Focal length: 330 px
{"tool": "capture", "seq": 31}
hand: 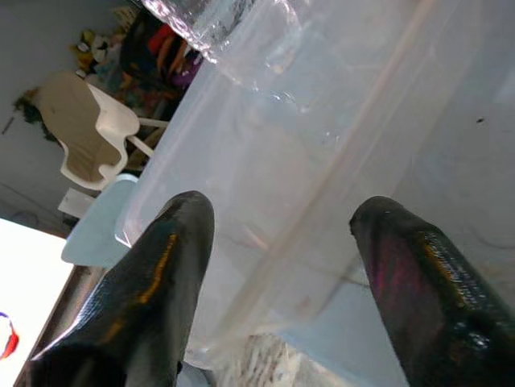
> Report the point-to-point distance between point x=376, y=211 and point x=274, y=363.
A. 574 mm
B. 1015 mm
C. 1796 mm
B
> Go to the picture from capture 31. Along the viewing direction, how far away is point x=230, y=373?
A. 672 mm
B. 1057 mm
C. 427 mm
B
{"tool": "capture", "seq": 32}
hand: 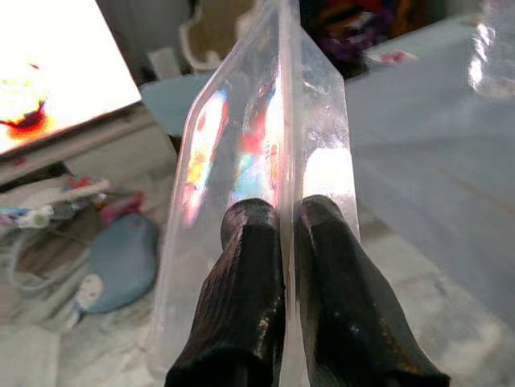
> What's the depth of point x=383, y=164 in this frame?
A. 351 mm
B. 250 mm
B
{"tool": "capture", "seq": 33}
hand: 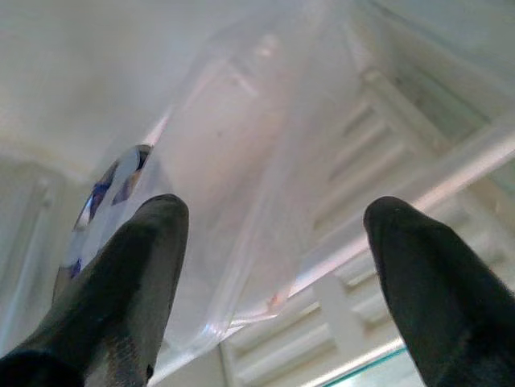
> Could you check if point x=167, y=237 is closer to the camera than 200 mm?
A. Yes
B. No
A
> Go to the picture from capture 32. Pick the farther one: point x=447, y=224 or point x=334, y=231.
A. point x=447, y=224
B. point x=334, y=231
A
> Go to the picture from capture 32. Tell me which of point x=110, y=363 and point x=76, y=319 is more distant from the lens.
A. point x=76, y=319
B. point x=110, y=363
A
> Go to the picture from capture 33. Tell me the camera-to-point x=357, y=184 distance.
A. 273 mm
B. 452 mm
A
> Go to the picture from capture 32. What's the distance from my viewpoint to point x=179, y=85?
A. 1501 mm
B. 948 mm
B
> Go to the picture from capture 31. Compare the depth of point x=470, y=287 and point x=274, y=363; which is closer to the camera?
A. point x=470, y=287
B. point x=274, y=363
A
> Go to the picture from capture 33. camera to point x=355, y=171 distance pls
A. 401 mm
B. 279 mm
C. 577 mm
B
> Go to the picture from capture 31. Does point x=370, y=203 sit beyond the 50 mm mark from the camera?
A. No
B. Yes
B
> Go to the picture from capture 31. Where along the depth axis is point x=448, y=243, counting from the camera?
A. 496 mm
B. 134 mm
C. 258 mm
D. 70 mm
D
